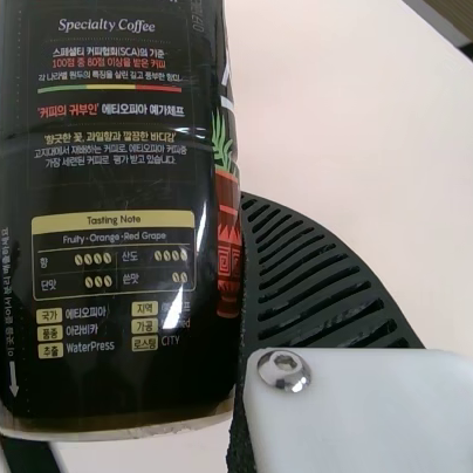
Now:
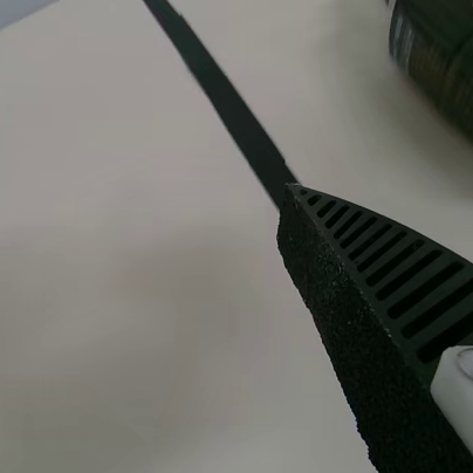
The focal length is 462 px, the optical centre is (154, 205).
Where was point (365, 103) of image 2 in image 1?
hidden
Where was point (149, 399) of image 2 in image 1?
out of view
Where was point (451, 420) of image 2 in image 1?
on the gripper
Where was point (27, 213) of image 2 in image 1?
out of view
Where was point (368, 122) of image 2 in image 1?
hidden
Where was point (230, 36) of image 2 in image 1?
out of view
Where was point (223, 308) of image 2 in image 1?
out of view
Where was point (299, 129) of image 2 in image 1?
hidden
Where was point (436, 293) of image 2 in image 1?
on the gripper
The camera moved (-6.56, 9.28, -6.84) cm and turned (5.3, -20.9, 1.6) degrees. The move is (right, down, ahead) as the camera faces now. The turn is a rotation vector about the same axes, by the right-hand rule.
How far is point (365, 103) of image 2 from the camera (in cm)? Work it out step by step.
Match in image 1: hidden, so can't triangulate
Depth by eye ≈ 27.3 cm
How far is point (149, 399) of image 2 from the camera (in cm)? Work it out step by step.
Match in image 1: out of view, so can't triangulate
Depth by eye ≈ 22.0 cm
